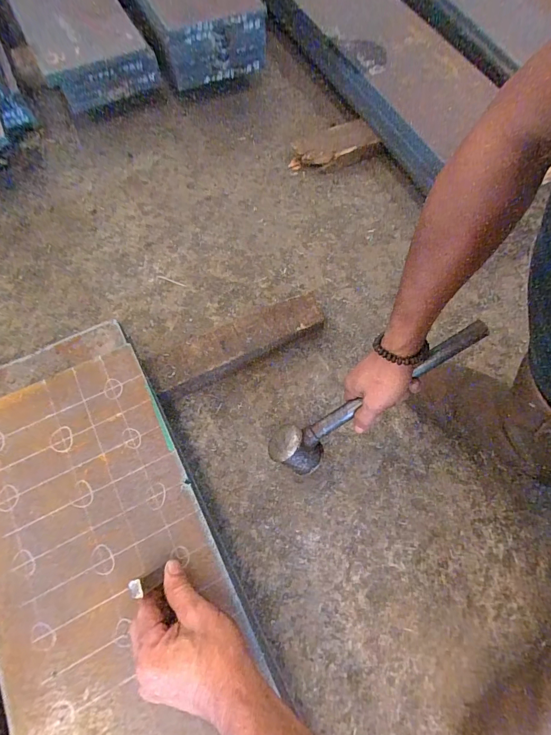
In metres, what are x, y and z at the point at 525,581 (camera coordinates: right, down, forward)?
(0.332, 0.285, 0.494)

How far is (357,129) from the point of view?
754mm

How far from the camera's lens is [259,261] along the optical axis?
68.8 cm

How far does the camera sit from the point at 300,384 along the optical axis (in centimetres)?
59.6

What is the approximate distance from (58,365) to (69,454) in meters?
0.13

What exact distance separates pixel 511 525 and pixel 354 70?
34.06 inches

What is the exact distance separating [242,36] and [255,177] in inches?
11.36

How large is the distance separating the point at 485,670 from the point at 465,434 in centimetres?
29.1

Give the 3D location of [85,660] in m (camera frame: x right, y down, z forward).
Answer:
(-0.177, 0.273, 0.347)

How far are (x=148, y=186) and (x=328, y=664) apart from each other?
864 millimetres

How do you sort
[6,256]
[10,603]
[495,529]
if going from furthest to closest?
[6,256]
[495,529]
[10,603]

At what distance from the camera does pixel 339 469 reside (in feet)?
1.80

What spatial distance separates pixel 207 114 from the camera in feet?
2.73

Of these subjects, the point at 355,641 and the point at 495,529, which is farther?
the point at 495,529

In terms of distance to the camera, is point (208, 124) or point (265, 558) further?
point (208, 124)

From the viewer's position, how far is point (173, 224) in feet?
2.36

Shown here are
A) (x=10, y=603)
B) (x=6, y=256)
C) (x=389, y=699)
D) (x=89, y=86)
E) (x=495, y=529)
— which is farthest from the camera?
(x=89, y=86)

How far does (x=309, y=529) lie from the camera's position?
0.52 metres

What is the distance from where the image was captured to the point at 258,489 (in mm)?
533

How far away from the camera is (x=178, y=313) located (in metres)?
0.64

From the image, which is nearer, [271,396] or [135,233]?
[271,396]

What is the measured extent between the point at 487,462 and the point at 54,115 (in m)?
1.06

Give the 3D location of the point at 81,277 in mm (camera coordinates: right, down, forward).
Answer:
(-349, -161, 668)
